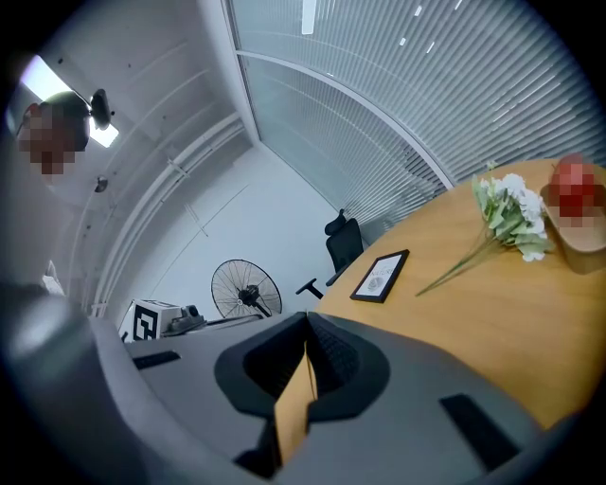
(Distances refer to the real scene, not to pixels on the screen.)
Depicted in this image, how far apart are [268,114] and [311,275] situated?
1.67 m

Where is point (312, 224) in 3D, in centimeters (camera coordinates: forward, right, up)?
(158.7, 9.1, 20.0)

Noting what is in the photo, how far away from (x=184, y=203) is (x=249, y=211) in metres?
1.12

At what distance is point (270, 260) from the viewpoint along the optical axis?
160.5 centimetres

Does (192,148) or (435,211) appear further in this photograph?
(192,148)

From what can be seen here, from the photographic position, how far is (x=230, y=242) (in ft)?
5.37

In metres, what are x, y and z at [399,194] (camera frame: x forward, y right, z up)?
(0.735, 0.557, 0.286)

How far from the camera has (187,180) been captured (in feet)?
5.67

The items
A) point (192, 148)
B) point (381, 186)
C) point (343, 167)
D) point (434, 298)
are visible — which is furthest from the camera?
point (192, 148)

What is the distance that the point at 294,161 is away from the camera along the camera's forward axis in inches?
54.60

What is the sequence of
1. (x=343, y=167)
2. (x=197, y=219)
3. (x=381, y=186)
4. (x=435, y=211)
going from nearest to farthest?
(x=435, y=211), (x=381, y=186), (x=343, y=167), (x=197, y=219)

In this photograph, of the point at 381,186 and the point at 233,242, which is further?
the point at 233,242

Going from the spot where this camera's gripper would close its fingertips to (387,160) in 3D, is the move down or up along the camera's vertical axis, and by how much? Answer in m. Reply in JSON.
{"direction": "up", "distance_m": 0.484}

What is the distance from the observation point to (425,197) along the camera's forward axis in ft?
1.95

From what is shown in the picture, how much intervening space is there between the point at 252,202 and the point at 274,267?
2.738ft

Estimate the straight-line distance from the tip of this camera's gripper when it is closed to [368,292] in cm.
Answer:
37.3

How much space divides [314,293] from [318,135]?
1.30 metres

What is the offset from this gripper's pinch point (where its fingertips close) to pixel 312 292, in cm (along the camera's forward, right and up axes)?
(120.5, 8.4, -41.4)

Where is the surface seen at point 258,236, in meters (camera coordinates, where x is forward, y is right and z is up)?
(1.627, -0.547, 0.076)

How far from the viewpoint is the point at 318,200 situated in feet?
5.19

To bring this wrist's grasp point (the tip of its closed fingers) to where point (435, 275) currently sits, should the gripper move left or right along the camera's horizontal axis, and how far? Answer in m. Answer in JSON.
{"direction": "right", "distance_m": 0.292}

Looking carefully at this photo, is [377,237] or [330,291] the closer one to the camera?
[330,291]

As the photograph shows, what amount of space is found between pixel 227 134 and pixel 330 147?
4.694 feet

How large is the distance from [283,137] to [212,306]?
2116 millimetres

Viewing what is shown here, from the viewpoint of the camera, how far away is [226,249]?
1.63 meters

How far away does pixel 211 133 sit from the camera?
1.24m

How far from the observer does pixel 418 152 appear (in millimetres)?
438
